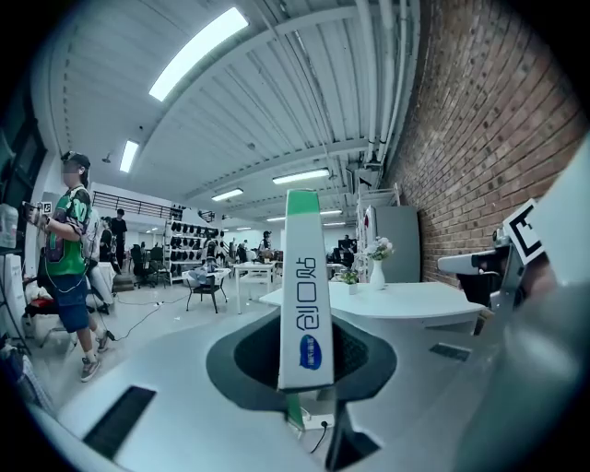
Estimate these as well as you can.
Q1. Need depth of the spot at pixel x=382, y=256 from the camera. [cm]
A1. Maybe 85.1 cm.

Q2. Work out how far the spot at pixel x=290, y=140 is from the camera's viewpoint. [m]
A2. About 2.123 m.

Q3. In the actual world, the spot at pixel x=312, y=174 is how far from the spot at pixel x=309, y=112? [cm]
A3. ~115.9 cm

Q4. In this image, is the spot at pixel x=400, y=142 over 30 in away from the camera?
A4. Yes

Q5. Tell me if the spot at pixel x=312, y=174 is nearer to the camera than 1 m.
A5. No

